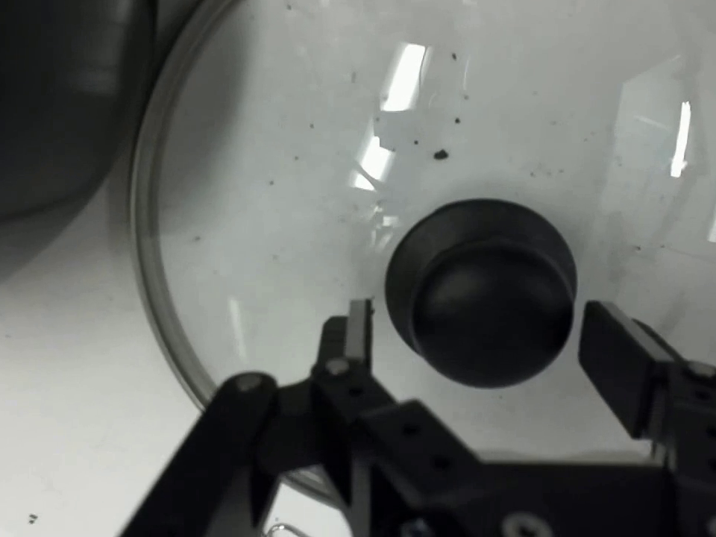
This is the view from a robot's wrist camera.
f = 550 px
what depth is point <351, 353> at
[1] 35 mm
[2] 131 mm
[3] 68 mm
2
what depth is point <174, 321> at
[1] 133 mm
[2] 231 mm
2
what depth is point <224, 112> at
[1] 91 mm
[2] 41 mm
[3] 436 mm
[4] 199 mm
4
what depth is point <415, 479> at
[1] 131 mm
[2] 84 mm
2
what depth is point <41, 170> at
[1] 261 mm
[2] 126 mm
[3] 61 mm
2
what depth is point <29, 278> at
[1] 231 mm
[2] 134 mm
1
